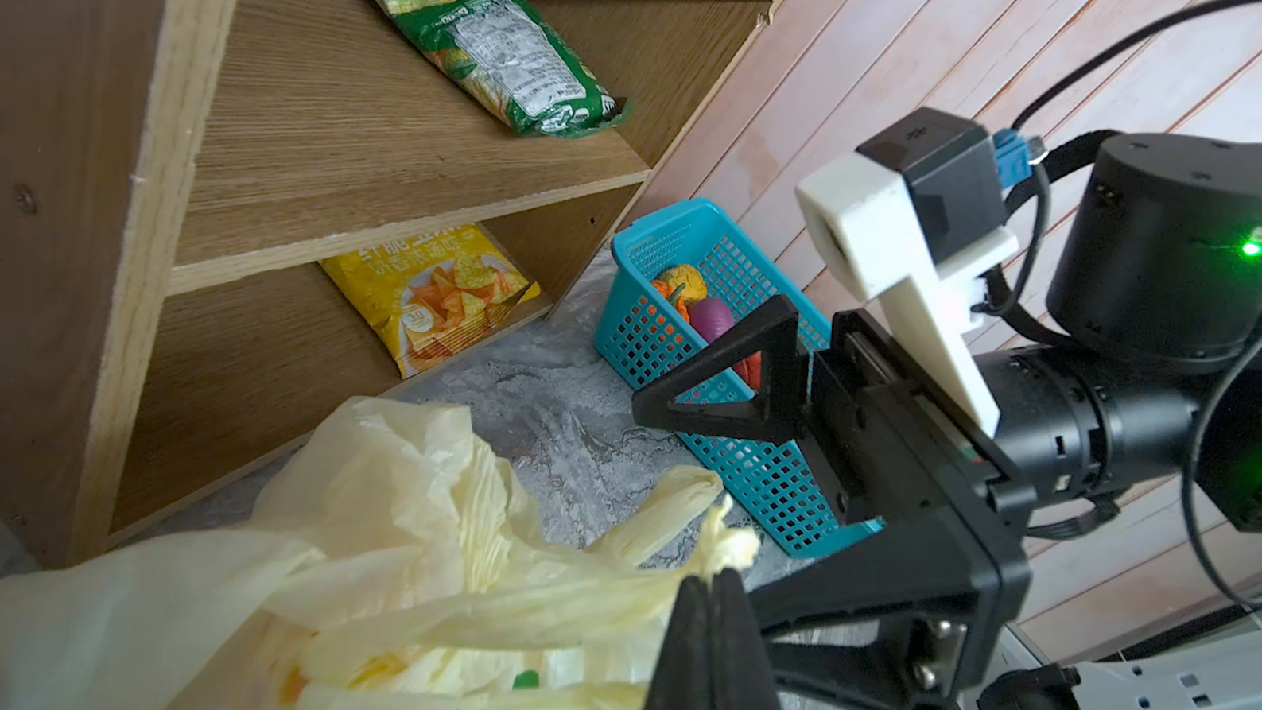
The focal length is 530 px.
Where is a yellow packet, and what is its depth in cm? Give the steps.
Position in the image: (434, 288)
Opposite edges: (370, 323), (487, 236)
Size in pixels = √((487 − 370)² + (323 − 236)²) = 146 px
Real size ≈ 10.9 cm
Distance from the camera = focal length × real size / size in pixels = 530 × 10.9 / 146 = 39.6 cm
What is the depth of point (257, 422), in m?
0.273
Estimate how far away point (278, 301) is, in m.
0.318
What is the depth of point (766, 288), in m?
0.654
